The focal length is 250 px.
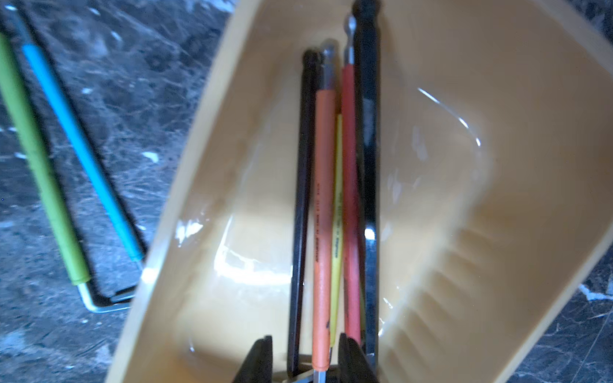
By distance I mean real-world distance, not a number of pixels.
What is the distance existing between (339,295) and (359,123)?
0.100m

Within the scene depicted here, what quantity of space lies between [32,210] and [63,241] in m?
0.023

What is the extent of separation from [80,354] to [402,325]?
22.0 centimetres

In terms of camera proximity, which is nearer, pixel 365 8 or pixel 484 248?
pixel 365 8

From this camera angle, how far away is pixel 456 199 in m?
0.155

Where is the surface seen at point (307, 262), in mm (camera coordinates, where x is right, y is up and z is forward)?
(1, -43, 155)

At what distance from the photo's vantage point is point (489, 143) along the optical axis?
0.145 metres

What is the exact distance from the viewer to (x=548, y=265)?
0.113 m

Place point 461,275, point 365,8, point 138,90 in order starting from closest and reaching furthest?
1. point 365,8
2. point 138,90
3. point 461,275

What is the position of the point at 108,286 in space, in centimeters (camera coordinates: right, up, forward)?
(-12.4, -5.6, 14.9)

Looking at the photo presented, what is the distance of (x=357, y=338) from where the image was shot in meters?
0.144

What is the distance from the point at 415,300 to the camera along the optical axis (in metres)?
0.167

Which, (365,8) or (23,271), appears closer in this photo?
(365,8)

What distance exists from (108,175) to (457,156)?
0.200 m

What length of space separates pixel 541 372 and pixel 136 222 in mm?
331

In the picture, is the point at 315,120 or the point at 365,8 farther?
the point at 315,120

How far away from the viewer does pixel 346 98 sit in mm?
122

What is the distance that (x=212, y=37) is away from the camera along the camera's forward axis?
0.422ft

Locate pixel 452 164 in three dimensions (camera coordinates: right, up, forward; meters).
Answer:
(0.087, 0.014, 0.149)

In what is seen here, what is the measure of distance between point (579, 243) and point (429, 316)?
0.275 feet

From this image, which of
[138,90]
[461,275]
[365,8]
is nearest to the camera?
[365,8]

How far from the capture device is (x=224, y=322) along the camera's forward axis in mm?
159

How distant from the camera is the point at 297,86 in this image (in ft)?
0.441
